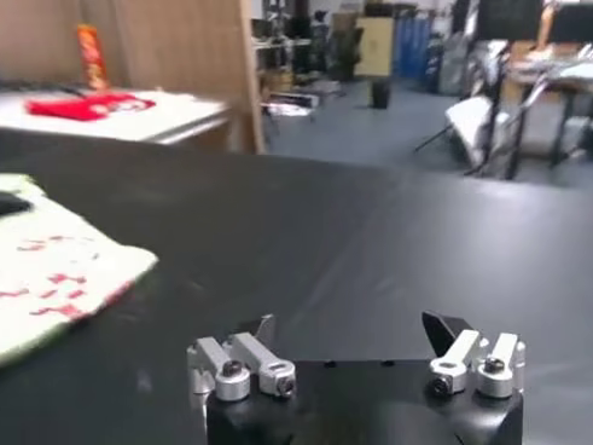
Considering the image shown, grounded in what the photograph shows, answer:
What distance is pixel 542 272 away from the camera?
0.365 metres

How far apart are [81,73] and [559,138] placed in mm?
3255

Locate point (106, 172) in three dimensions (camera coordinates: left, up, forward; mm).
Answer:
(307, 81, 676)

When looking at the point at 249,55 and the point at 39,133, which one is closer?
the point at 39,133

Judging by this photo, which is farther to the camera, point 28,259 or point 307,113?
point 307,113

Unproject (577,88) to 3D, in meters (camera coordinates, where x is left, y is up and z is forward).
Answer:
(-1.142, 0.543, 1.515)

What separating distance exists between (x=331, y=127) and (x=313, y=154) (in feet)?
3.079

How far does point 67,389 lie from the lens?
279 mm

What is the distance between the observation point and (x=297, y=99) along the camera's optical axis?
5113 millimetres

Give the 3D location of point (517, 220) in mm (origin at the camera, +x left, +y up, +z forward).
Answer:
(-270, 2, 462)

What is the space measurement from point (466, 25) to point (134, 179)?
2.751m

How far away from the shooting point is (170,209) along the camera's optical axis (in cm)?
53.6

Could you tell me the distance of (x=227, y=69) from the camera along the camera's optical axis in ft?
5.270

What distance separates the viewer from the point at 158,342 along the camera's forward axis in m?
0.315

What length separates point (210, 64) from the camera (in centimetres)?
160.6

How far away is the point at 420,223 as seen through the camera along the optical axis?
46.8cm

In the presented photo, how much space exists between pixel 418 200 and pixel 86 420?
0.428 metres

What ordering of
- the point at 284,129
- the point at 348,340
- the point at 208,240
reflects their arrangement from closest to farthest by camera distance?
the point at 348,340
the point at 208,240
the point at 284,129

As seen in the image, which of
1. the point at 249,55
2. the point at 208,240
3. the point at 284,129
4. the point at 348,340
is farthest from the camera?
the point at 284,129

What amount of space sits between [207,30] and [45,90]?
61.2 centimetres

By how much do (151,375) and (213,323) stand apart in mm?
62

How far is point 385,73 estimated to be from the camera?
7.382 metres
